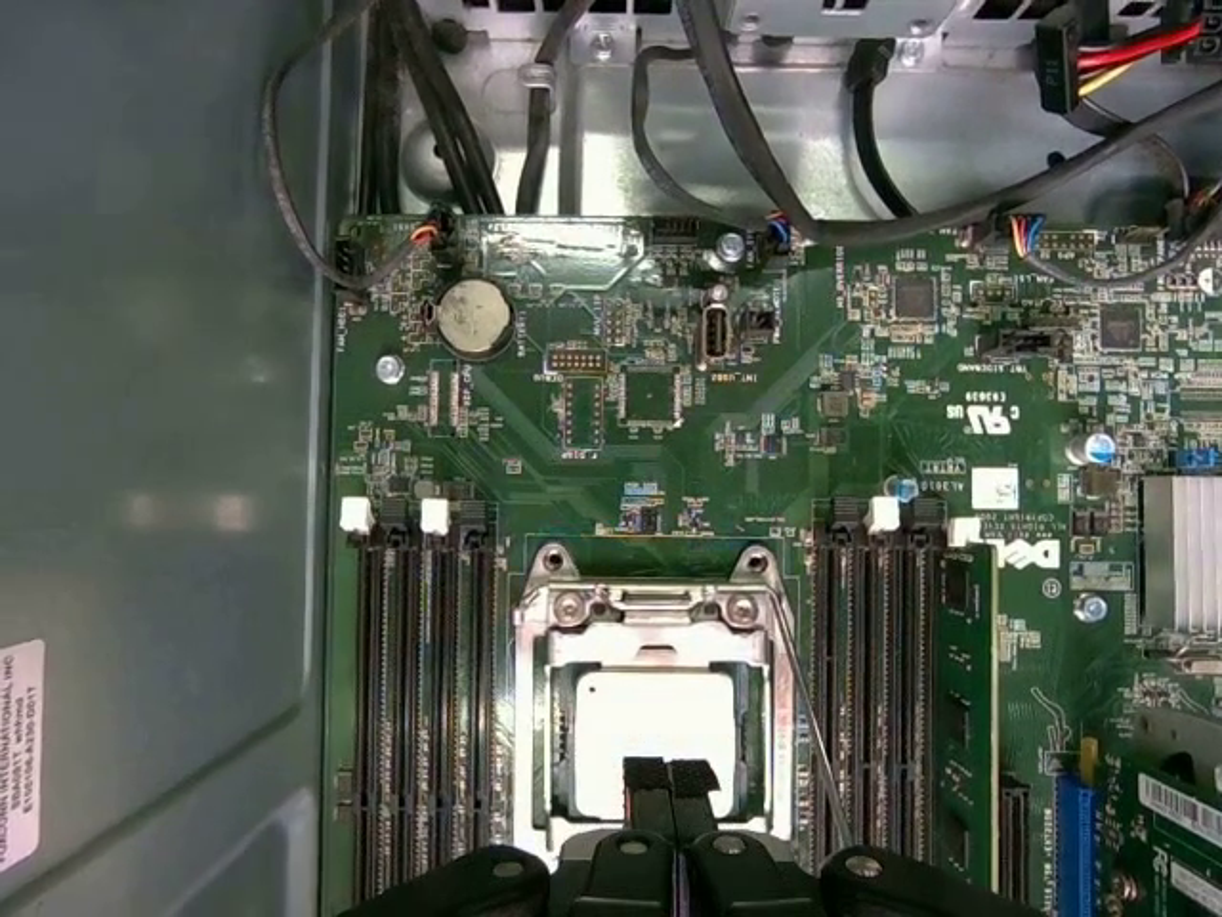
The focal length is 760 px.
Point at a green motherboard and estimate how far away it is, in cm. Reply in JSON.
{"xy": [638, 400], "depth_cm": 21.0}
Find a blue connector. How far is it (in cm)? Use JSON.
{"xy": [1075, 801], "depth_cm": 19.8}
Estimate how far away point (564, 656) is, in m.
0.200
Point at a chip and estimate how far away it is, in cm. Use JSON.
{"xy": [1121, 316], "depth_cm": 21.0}
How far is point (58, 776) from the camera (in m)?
0.111
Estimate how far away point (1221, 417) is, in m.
0.210
